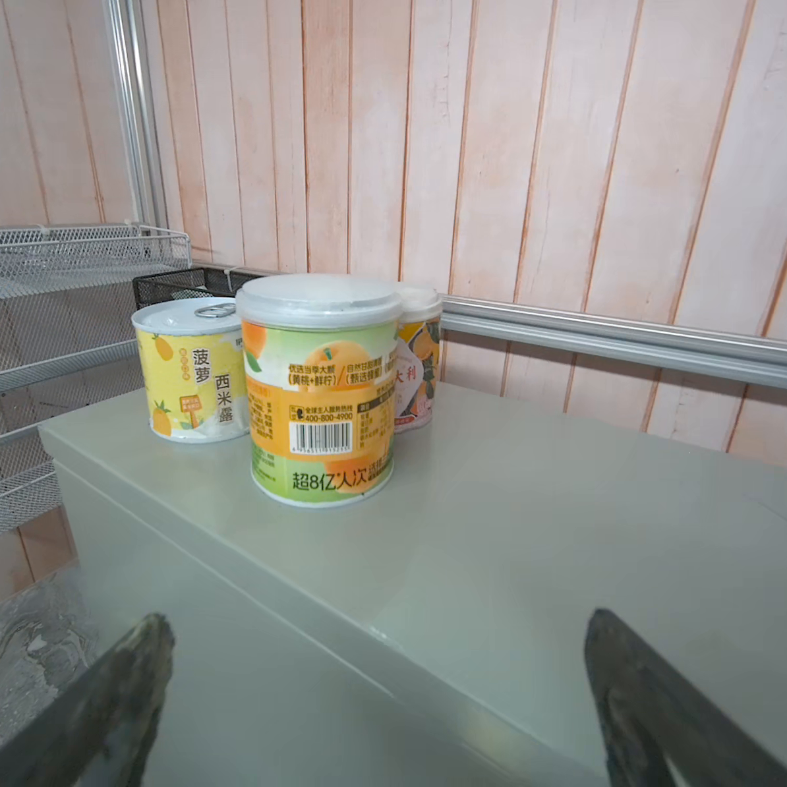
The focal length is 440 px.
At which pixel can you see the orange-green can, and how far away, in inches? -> [320, 399], 7.3 inches
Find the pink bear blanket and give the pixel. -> pink bear blanket not visible
